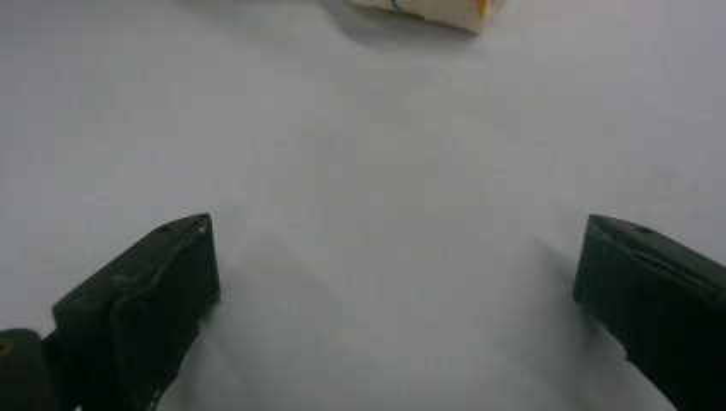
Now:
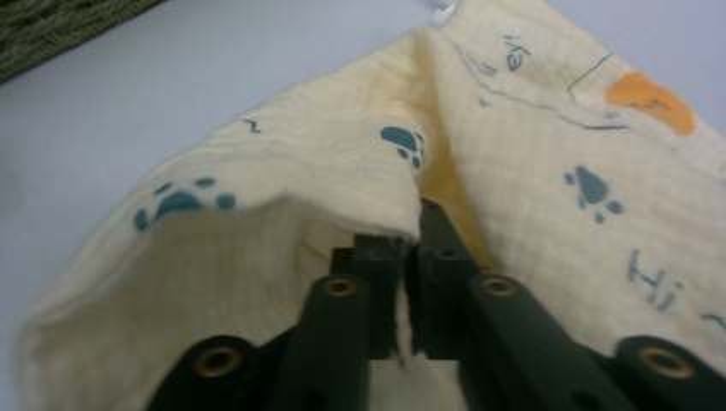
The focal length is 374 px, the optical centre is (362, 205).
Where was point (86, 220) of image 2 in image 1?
out of view
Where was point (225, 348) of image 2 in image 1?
on the gripper
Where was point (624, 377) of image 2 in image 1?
on the gripper
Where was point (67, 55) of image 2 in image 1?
out of view
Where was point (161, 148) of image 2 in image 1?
out of view
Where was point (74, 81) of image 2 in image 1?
out of view
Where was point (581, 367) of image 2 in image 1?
on the gripper
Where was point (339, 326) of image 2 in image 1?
on the gripper
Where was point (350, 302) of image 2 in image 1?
on the gripper
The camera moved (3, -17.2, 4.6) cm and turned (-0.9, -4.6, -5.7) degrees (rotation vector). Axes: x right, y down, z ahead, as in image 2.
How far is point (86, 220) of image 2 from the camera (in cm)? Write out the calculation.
Same point in image 1: out of view, so can't triangulate
Depth ≈ 14.9 cm
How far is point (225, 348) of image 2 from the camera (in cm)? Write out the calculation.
Same point in image 1: it moves with the camera, so can't triangulate
Depth ≈ 6.0 cm
